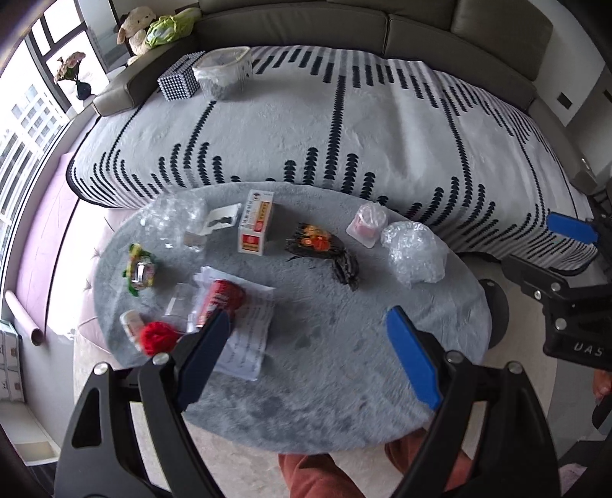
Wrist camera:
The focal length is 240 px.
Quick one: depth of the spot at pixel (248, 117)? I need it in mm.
547
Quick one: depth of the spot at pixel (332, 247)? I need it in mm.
392
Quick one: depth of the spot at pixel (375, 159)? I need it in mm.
519
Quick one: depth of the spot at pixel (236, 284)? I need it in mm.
376
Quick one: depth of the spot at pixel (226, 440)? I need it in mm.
317
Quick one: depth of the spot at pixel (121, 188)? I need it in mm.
644
